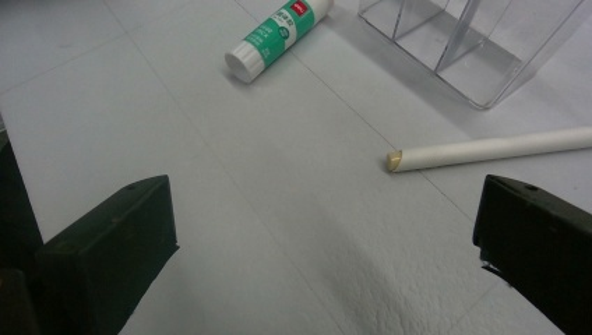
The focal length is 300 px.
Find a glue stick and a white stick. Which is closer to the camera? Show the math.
Glue stick: at (286, 25), depth ≈ 21.3 cm
White stick: at (487, 150), depth ≈ 17.6 cm
Comparison: 17.6 < 21.3
Answer: white stick
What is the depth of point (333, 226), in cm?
16.9
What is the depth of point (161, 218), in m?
0.081
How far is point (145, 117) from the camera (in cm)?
21.0
